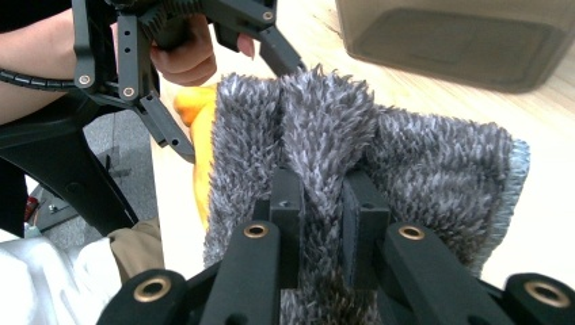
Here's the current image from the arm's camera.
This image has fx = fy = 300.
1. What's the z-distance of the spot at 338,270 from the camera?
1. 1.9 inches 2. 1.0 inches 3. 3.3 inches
3
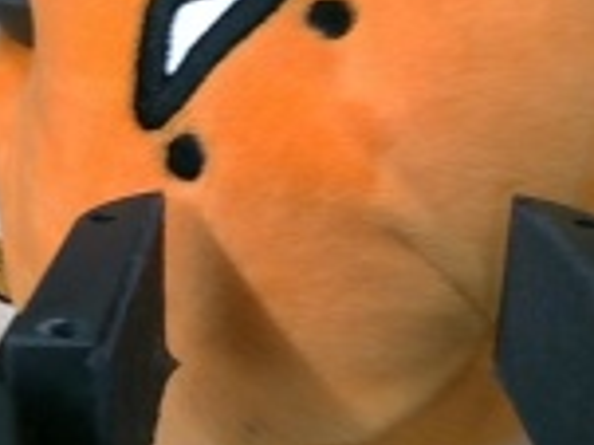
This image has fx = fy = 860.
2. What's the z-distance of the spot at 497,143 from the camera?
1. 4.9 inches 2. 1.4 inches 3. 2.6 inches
1
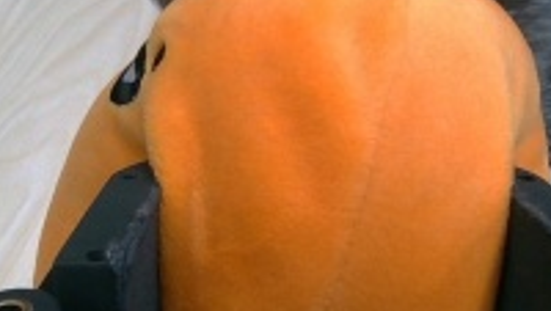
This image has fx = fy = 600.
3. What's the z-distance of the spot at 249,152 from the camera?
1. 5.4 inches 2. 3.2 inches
2
